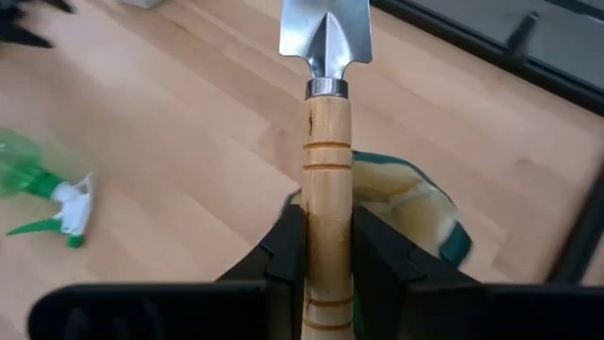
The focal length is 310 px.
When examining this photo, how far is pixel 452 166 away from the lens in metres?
0.375

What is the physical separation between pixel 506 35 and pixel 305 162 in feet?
1.494

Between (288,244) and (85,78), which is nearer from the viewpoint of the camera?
(288,244)

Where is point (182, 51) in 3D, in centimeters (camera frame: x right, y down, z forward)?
(-17.8, -17.9, 46.1)

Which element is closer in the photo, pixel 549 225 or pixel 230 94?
pixel 549 225

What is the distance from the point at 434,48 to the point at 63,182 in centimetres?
52.2

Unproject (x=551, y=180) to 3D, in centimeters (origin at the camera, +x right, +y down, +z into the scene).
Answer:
(29.8, 1.3, 36.0)

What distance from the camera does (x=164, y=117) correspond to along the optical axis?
0.427 metres

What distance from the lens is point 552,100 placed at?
392 mm

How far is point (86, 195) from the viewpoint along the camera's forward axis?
0.384m

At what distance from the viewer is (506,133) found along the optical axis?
383mm

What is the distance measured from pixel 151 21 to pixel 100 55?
0.095 meters

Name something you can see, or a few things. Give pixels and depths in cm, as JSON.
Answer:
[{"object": "trowel", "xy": [327, 142], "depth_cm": 9.9}]

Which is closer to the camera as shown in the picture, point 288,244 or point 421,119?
point 288,244

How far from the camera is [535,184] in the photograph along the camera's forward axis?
361 mm

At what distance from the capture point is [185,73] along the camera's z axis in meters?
0.448

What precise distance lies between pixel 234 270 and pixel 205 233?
33.0 centimetres

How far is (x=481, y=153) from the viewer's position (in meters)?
0.377
